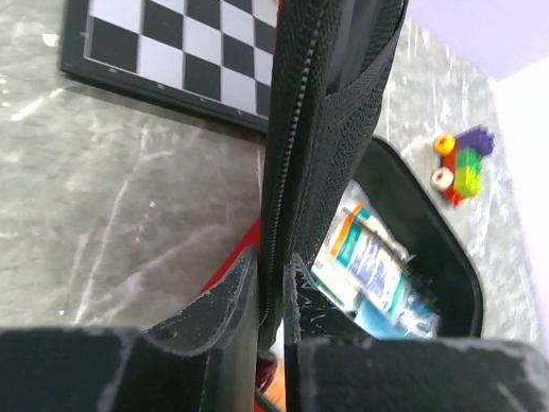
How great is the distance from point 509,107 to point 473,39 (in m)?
0.19

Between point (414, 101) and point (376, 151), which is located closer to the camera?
point (376, 151)

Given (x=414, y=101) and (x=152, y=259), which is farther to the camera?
(x=414, y=101)

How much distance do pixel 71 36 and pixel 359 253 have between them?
31.2cm

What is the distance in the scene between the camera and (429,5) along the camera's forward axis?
65.3cm

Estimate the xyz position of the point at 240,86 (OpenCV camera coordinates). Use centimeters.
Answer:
(-3.0, -10.6, 37.0)

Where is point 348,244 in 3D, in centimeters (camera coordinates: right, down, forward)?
(7.6, 3.9, 42.0)

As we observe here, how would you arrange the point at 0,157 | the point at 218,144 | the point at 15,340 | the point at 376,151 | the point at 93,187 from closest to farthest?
the point at 15,340
the point at 0,157
the point at 93,187
the point at 218,144
the point at 376,151

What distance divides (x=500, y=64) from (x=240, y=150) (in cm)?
68.0

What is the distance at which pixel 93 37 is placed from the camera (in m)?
0.30

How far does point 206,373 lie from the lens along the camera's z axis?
0.05 m

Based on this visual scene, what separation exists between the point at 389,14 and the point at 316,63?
0.222 feet

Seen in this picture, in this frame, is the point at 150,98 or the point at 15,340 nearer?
the point at 15,340

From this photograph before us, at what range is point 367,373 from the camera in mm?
32

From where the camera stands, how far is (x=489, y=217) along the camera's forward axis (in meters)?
0.67

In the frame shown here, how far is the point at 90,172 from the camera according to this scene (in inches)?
11.46

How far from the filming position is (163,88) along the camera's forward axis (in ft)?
1.05

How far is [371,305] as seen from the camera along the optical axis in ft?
1.38

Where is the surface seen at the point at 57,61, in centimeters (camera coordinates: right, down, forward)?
(-15.2, -10.2, 29.6)

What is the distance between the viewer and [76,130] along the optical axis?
0.29 metres

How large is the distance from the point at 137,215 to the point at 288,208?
20.8cm

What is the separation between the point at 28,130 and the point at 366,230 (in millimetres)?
317

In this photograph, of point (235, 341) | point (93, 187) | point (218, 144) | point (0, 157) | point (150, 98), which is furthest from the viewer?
point (218, 144)
